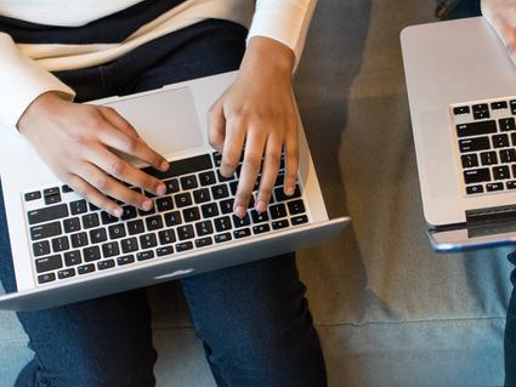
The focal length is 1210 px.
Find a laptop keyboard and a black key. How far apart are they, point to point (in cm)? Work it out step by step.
Laptop keyboard: at (152, 229), depth ≈ 117.4 cm
Black key: at (47, 214), depth ≈ 117.9 cm
Difference across the image ≈ 10.4 cm
Depth difference = 117.9 − 117.4 = 0.5 cm
Straight-line distance = √(difference across the image² + depth difference²) = √(10.4² + 0.5²) = 10.4 cm
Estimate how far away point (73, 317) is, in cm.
122.0
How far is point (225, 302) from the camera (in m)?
1.231
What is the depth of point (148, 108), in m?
1.207
